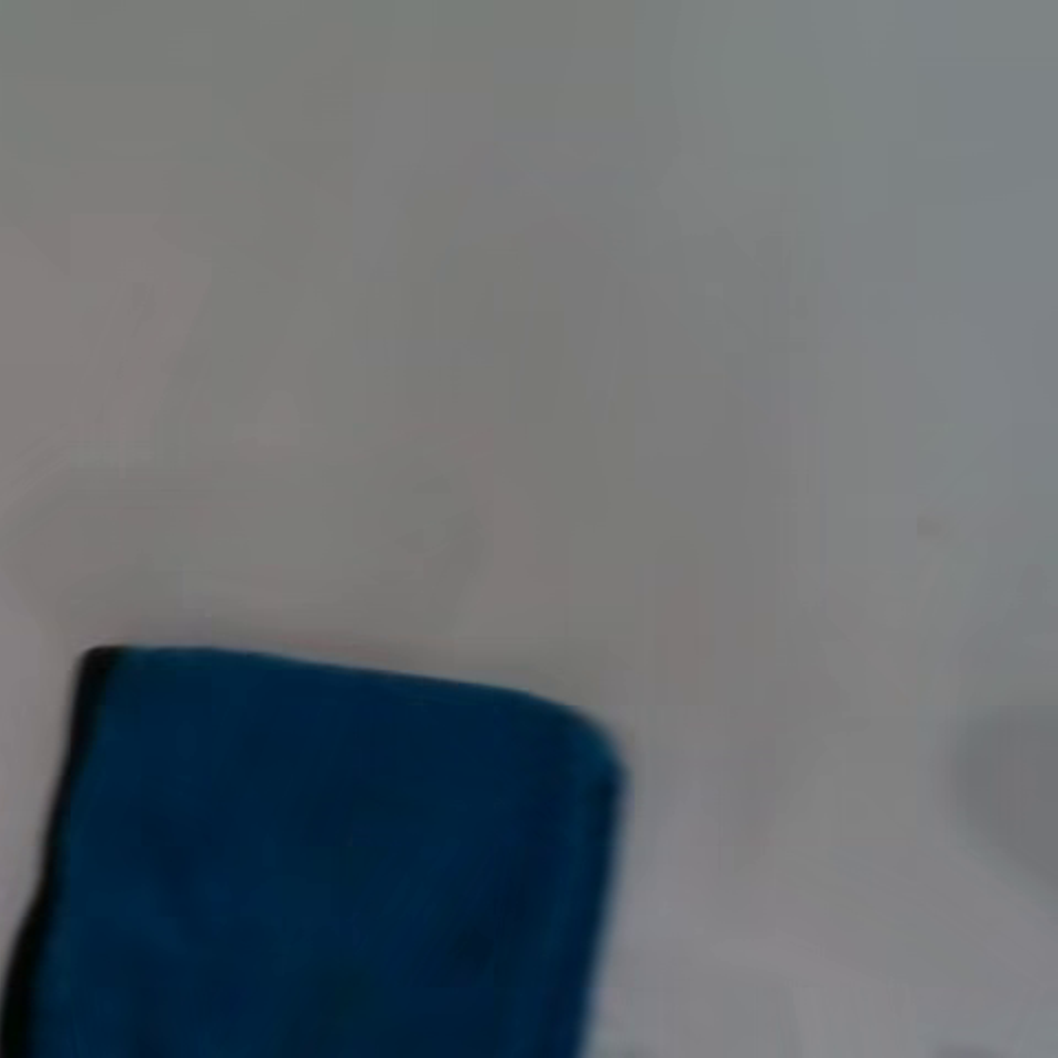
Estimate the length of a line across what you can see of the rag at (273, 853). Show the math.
Actual size ≈ 11.9 cm
Endpoints: (47, 853), (613, 853)
Apparent size = 613 - 47 = 566 px
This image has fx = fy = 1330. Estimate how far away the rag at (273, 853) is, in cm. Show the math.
Distance = focal length × actual size / apparent size = 1330 × 11.9 / 566 = 28.0 cm
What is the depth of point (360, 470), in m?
0.32
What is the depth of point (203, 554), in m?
0.32
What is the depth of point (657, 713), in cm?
28.1
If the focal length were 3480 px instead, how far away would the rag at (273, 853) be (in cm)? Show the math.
Distance = focal length × actual size / apparent size = 3480 × 11.9 / 566 = 73.2 cm
